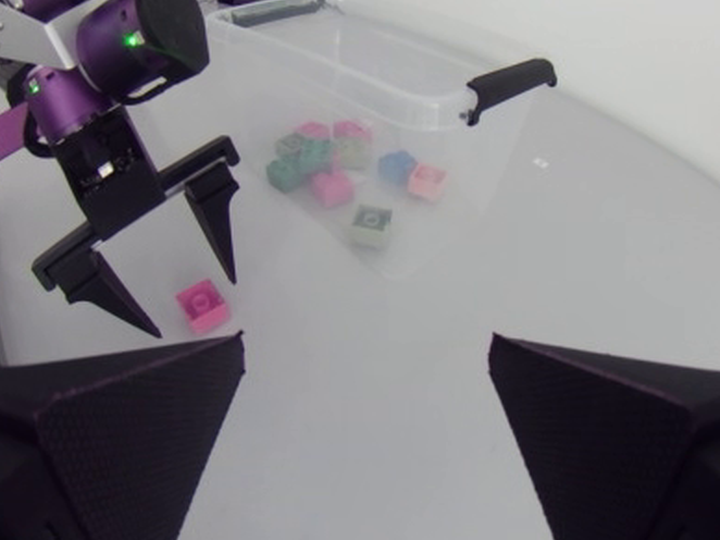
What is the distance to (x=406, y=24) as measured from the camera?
37.1cm

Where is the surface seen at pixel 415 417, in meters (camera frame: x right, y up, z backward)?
(0.037, -0.101, -0.274)

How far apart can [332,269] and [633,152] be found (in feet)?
1.671

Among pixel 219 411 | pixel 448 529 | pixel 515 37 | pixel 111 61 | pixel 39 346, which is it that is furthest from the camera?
pixel 515 37

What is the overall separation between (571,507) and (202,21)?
0.254m

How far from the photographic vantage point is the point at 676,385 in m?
0.047

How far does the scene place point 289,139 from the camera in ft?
1.123

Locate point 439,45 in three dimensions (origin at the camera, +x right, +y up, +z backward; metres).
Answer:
(0.076, 0.214, -0.357)

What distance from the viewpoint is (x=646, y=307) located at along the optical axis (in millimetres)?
337

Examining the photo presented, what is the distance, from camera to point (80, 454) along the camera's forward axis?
4.6 cm

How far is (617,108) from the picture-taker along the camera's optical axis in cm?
59.3

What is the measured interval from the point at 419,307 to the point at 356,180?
11.3cm

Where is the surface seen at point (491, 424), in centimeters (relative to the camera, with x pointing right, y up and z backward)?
(9.0, -10.9, -27.0)

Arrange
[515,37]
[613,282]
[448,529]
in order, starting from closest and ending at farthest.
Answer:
[448,529]
[613,282]
[515,37]

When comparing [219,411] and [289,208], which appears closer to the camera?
[219,411]

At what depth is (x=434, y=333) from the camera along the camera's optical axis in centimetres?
31.9

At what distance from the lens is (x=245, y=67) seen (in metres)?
0.321

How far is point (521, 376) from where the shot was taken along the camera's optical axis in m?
0.088

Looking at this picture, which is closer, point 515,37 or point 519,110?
point 519,110

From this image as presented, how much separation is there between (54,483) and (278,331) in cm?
27.9

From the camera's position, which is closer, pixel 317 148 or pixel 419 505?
pixel 419 505

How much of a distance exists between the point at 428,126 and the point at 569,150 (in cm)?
40.7

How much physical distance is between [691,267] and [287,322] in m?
0.439
